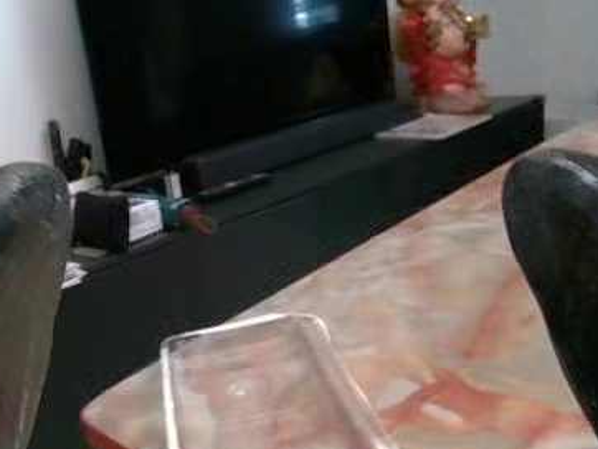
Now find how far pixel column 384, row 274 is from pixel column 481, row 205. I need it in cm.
~19.8 cm
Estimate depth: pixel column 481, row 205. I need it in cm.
~69.0 cm
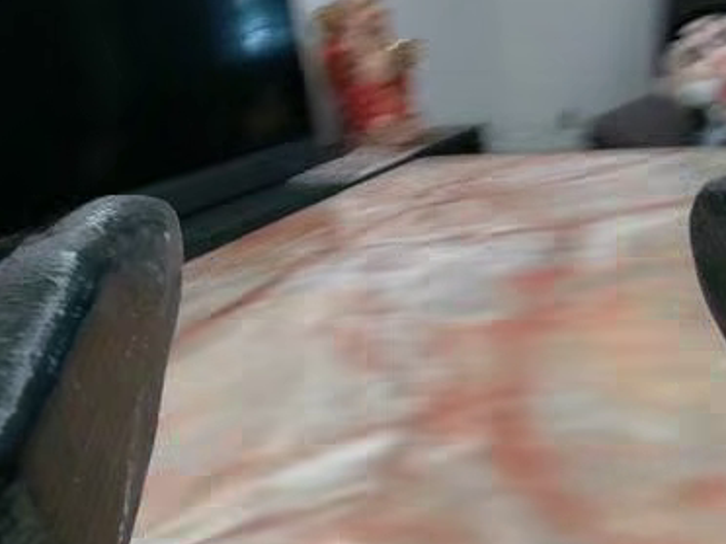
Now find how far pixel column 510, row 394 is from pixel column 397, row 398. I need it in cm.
~5.8 cm
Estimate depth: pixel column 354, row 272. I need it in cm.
~62.0 cm
